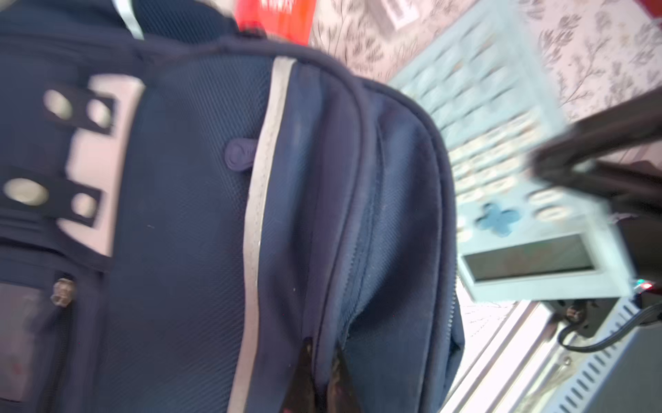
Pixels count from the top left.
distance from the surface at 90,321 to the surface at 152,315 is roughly 5.1 centimeters
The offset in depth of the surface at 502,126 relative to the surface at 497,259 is -4.3 centimeters.
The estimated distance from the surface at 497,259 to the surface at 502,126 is 10.7 centimeters.
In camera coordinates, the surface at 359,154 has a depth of 8.0 centimeters.
